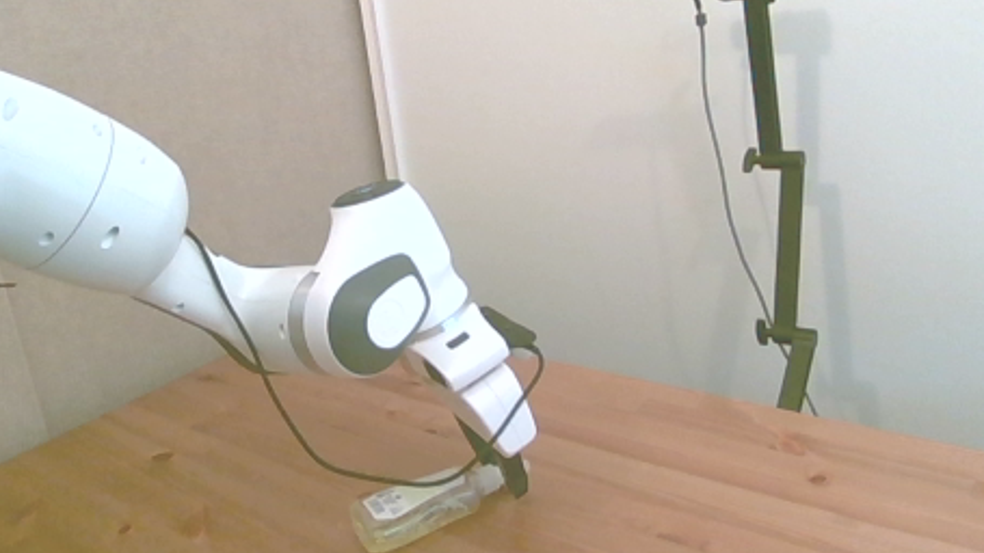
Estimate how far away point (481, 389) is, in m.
0.737
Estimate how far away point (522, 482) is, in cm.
83.6
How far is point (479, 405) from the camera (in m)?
0.732
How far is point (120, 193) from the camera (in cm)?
52.0
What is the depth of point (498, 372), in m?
0.745
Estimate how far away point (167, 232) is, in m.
0.551
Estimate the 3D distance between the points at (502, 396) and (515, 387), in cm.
1.4
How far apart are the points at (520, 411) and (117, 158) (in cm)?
40.1
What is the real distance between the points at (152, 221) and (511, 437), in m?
0.368
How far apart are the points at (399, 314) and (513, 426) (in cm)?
14.9
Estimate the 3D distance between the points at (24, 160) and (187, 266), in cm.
21.7
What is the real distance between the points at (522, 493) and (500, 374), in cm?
16.9
